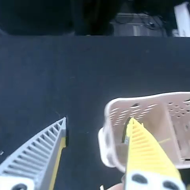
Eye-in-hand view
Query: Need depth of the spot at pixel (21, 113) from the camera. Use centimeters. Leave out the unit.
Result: 34.0
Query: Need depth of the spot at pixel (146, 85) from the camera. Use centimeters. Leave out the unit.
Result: 36.8
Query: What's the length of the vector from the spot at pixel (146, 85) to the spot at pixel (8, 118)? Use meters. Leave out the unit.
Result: 0.277
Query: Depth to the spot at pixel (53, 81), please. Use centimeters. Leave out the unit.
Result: 36.4
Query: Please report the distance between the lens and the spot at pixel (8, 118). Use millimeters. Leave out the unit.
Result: 336
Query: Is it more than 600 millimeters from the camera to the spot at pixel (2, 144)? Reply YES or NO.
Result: NO
